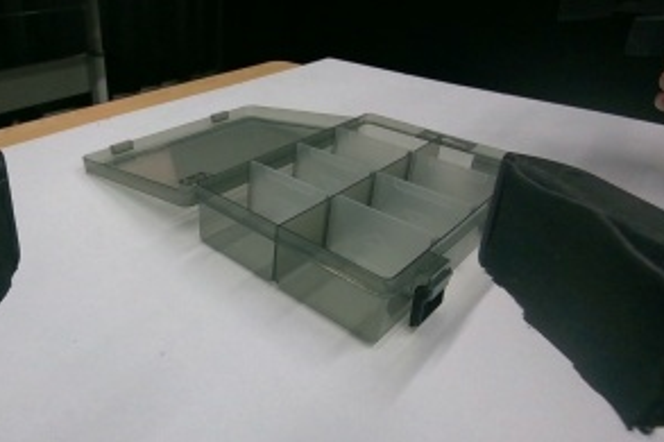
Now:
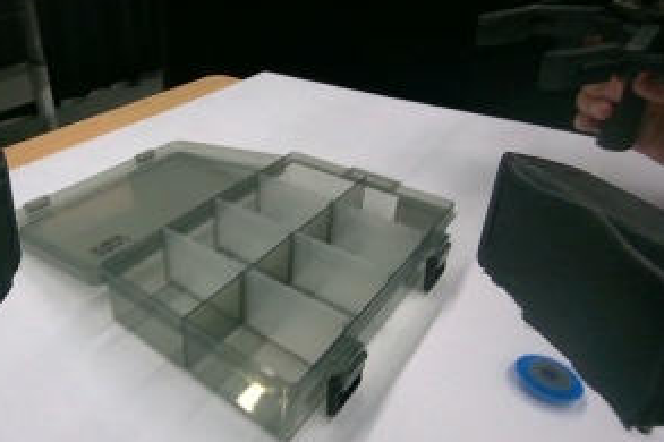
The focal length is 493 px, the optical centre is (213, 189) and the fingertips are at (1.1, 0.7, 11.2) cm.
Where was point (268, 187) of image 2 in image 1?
[346, 138]
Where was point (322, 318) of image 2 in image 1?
[410, 235]
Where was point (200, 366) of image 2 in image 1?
[289, 277]
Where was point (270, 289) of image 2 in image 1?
[358, 210]
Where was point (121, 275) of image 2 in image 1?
[219, 194]
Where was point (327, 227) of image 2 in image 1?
[404, 174]
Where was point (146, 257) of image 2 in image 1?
[231, 188]
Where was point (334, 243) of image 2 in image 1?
[414, 183]
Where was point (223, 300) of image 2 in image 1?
[308, 223]
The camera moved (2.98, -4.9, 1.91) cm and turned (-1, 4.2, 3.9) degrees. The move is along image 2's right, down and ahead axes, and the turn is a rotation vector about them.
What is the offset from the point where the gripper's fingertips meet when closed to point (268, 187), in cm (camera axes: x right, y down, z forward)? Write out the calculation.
Same point in image 1: (346, 138)
Lens distortion: small
With the camera's turn undone = (346, 138) rotated by (1, -4.2, -3.9) degrees = (304, 123)
Disparity in y = 123 - 187 = -64 px
Pixels from centre = 123 - 189 = -66 px
Depth = (focal length * move down - pixels from centre * move ahead) / disparity = (493 * (-4.9) - (-66) * 1.91) / (-64) = (-2415.7 - (-126.06)) / (-64) = -2289.64 / (-64) = 35.8 cm
Right of the camera = (x - centre x) * depth / focal length = (268 - 213) * 35.8 / 493 = 4.0 cm
Down from the camera = (y - centre y) * depth / focal length = (187 - 189) * 35.8 / 493 = -0.1 cm
From the fingertips = (right, down, depth) - fingertips = (4.0, -0.1, 35.8) - (1.1, 0.7, 11.2) = (2.9, -0.8, 24.6) cm
Would the fingertips close on that exact spot? no
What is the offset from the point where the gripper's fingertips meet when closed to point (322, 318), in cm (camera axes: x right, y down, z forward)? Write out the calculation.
Same point in image 1: (410, 235)
Lens distortion: small
With the camera's turn undone = (410, 235) rotated by (1, -4.2, -3.9) degrees = (371, 213)
Disparity in y = 213 - 318 = -105 px
Pixels from centre = 213 - 189 = 24 px
Depth = (focal length * move down - pixels from centre * move ahead) / disparity = (493 * (-4.9) - 24 * 1.91) / (-105) = (-2415.7 - 45.84) / (-105) = -2461.54 / (-105) = 23.4 cm
Right of the camera = (x - centre x) * depth / focal length = (322 - 213) * 23.4 / 493 = 5.2 cm
Down from the camera = (y - centre y) * depth / focal length = (318 - 189) * 23.4 / 493 = 6.1 cm
From the fingertips = (right, down, depth) - fingertips = (5.2, 6.1, 23.4) - (1.1, 0.7, 11.2) = (4.1, 5.4, 12.2) cm
Would the fingertips close on that exact spot? no
